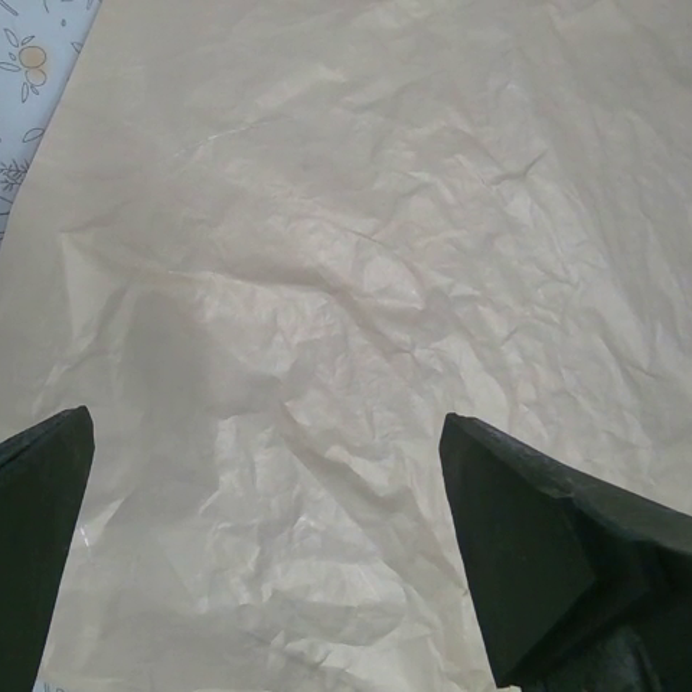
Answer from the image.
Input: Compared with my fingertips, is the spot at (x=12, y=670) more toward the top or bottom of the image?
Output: bottom
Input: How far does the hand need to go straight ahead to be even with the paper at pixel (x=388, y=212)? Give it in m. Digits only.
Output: 0.200
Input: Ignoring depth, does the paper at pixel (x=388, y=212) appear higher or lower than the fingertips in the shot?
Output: higher
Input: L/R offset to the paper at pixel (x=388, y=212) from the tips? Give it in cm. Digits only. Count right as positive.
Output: +6.5
